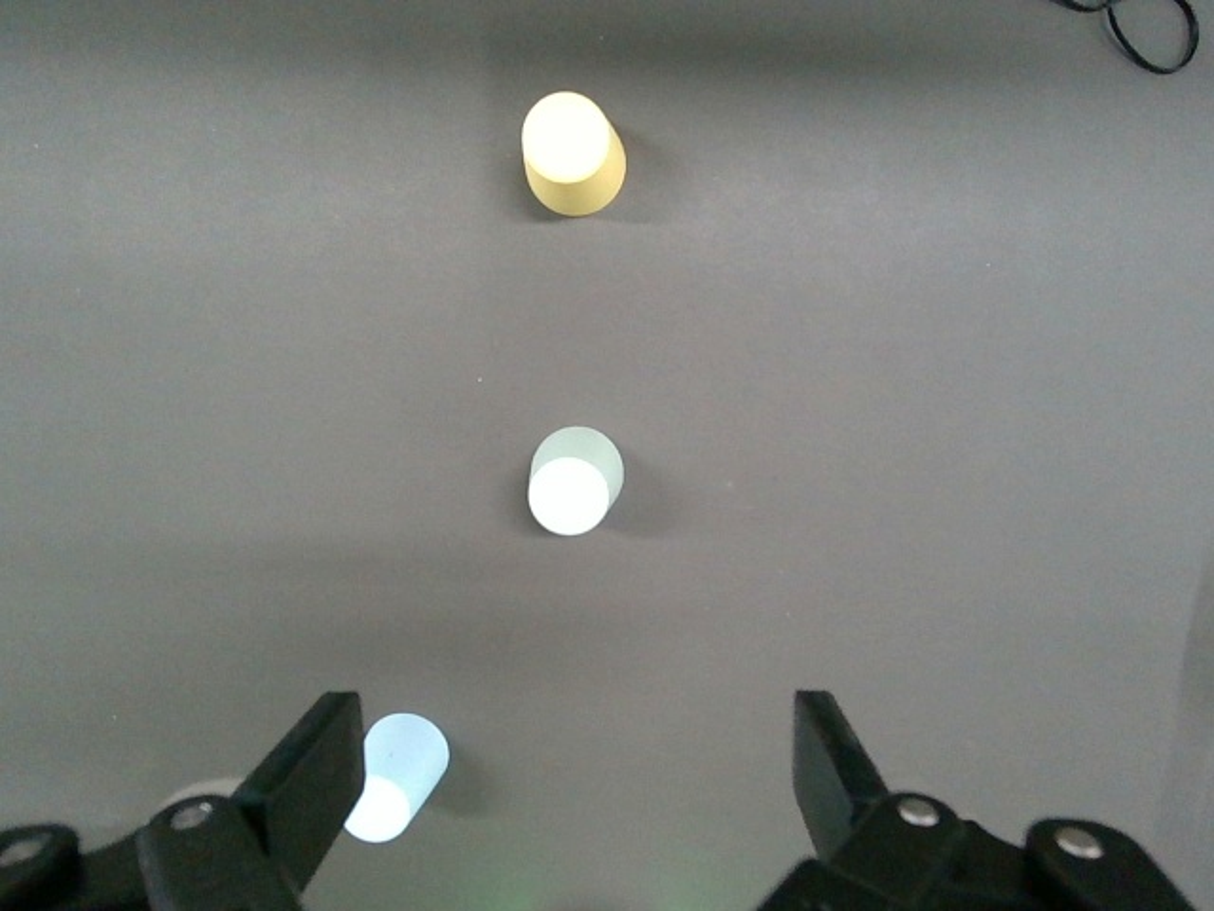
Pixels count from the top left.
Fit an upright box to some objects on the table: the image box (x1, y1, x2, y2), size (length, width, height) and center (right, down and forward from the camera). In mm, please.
1. yellow cylinder: [522, 91, 626, 216], [65, 64, 92], [-21, -202, 510] mm
2. light blue cylinder: [527, 427, 624, 537], [65, 64, 88], [-24, 13, 549] mm

